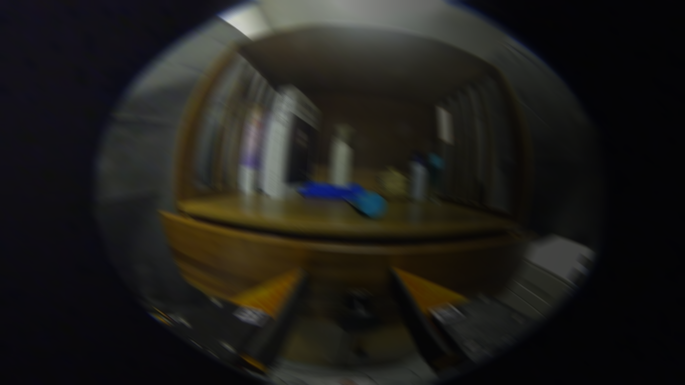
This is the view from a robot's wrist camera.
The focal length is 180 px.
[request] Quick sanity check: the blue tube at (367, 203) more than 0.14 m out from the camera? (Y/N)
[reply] Y
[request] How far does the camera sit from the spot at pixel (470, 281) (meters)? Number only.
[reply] 0.149
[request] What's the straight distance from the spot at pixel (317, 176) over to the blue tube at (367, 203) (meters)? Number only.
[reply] 0.320
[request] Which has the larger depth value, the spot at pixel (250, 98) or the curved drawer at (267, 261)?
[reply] spot at pixel (250, 98)
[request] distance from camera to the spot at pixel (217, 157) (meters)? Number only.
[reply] 0.254
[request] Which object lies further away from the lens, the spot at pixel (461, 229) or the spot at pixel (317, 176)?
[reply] spot at pixel (317, 176)
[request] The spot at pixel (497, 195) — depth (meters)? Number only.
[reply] 0.254
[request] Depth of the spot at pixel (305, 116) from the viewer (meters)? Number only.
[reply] 0.361
